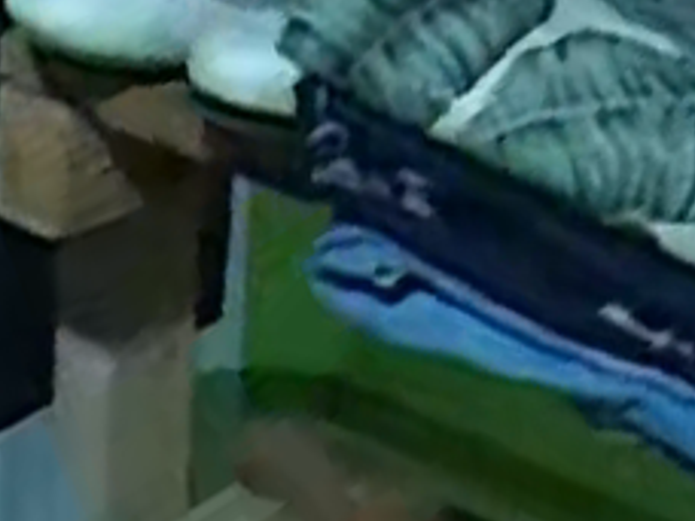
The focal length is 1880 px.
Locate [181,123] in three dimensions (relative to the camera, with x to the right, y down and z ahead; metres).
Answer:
(-0.062, -0.052, 0.722)

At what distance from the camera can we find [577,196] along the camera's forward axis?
551 millimetres

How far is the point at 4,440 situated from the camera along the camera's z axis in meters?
0.92

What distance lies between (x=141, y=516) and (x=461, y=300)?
1.223 feet

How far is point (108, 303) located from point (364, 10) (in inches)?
13.48

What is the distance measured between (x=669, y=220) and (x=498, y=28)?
7.9 centimetres

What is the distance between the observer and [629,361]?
582mm

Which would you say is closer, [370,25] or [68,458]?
[370,25]

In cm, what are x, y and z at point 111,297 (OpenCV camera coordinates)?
(-10.8, 1.7, 88.0)

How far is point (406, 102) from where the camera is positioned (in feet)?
1.88

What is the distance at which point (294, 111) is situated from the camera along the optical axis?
0.60m

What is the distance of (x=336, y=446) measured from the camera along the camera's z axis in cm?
109.2

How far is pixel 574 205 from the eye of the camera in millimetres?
554

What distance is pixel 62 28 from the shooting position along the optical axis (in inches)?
27.22

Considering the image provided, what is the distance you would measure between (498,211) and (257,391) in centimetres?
53.0

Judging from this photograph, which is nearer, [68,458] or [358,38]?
[358,38]

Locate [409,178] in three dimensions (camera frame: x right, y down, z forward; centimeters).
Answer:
(2.0, -2.6, 59.0)

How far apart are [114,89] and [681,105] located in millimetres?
250

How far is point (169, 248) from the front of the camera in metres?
0.86

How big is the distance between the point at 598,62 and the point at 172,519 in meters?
0.44
